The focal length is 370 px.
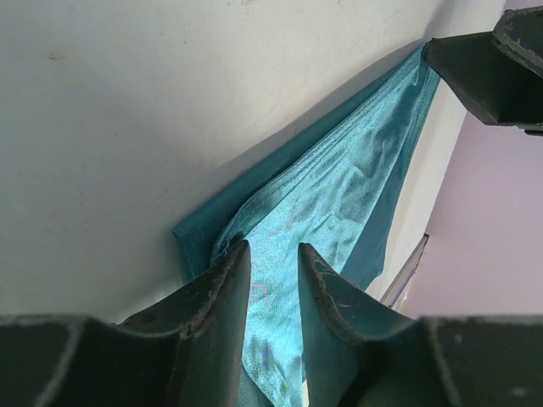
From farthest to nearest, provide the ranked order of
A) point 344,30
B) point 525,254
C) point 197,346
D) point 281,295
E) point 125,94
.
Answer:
point 525,254
point 281,295
point 344,30
point 125,94
point 197,346

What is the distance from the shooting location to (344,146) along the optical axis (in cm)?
18.7

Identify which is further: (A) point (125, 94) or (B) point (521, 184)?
(B) point (521, 184)

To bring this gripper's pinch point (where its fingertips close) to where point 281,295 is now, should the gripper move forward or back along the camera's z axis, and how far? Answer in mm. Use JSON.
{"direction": "forward", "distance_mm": 47}

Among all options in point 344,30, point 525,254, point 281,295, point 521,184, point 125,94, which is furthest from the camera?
point 525,254

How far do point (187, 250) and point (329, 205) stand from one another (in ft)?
0.335

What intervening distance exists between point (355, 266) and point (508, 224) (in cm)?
44.3

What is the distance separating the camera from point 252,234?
151 mm

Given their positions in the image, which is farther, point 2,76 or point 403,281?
point 403,281

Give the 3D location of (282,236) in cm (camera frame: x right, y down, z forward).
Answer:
(0.5, 1.6, 17.3)

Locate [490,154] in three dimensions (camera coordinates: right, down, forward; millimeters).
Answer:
(345, -77, 570)

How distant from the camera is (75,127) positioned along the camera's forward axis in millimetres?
78

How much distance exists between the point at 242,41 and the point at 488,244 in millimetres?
674

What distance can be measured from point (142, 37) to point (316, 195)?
120 millimetres

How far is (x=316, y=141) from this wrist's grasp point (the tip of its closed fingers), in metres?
0.056

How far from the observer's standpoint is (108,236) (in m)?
0.096

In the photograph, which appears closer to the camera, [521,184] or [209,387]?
[209,387]

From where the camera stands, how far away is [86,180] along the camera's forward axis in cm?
8.5

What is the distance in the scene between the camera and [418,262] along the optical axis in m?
0.741

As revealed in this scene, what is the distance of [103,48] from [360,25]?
12.6cm

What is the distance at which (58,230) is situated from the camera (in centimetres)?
8.4

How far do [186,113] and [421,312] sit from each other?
0.826 meters

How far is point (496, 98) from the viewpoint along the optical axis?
25.6cm

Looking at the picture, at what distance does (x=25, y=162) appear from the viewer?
73mm

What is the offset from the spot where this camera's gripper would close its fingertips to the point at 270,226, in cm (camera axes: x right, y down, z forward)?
(0.1, -0.8, 1.1)

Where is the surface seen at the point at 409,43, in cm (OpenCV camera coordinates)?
(8.5, -9.9, 22.4)

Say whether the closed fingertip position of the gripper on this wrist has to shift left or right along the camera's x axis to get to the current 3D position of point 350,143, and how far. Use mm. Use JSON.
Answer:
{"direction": "right", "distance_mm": 43}
